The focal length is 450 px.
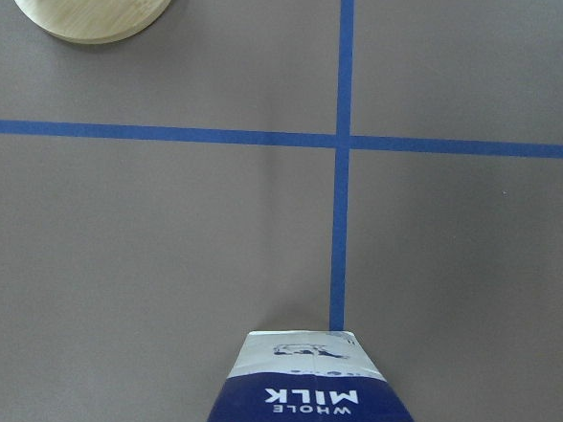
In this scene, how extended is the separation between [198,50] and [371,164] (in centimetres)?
15.0

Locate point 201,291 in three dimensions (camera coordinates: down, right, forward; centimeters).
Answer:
(5.7, -5.6, 31.3)

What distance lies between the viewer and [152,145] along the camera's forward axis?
0.322 metres

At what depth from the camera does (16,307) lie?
313 mm

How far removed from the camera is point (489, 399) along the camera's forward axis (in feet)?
1.003

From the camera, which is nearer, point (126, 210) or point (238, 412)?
point (238, 412)

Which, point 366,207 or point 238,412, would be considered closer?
point 238,412

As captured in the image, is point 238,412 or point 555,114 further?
point 555,114

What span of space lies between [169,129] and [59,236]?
0.109 meters

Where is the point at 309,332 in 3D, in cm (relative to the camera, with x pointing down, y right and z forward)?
(8.2, 1.9, 29.8)

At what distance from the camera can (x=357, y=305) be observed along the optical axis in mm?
312

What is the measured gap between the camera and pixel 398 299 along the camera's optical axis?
312mm

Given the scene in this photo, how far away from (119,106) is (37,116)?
0.059m

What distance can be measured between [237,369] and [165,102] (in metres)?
0.201

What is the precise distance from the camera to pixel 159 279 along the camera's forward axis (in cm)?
31.4

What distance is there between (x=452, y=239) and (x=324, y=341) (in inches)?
4.78

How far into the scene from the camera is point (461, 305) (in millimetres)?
311

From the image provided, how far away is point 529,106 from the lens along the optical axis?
1.057 ft

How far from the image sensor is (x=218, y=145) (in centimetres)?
32.1

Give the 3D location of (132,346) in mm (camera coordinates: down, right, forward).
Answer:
(95, -104, 310)

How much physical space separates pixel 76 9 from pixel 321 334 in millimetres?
285
